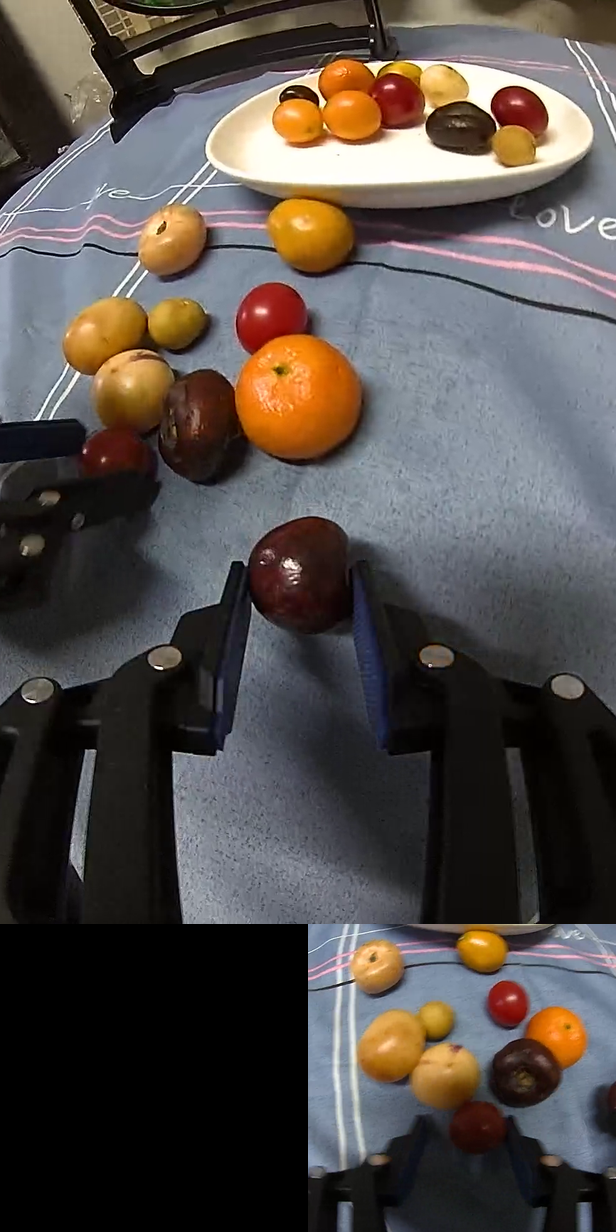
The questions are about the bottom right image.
Exceeds 1.4 cm in width: the red plum @ (477, 1127)? yes
